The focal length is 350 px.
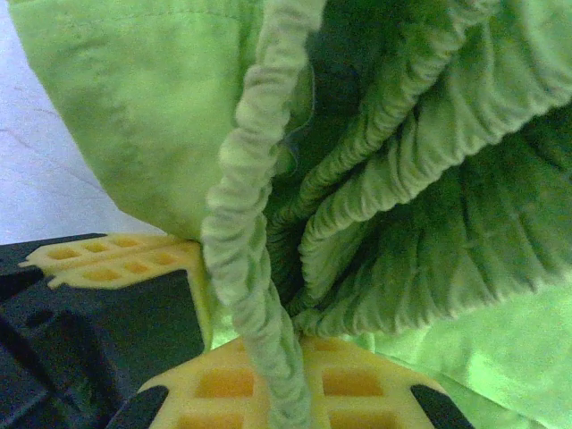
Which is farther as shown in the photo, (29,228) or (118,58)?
(29,228)

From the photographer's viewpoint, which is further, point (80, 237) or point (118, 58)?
point (80, 237)

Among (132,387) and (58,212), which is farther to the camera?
(58,212)

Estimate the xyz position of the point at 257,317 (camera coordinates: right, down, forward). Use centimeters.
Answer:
(-0.4, 1.8, 6.1)

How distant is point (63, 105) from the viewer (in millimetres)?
97

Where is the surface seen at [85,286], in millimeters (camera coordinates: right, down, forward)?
(-53, 19, 94)

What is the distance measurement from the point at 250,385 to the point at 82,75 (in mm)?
90

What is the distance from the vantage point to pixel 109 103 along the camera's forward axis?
99 millimetres

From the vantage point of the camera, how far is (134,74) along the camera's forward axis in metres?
0.10

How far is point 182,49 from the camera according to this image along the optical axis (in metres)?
0.10

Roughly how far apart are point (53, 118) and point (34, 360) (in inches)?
3.93

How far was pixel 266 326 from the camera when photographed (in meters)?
0.06

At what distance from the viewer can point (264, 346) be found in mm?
61

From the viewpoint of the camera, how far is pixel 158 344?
104 mm

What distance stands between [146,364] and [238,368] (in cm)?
4.4

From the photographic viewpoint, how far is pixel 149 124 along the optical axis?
10.1 centimetres

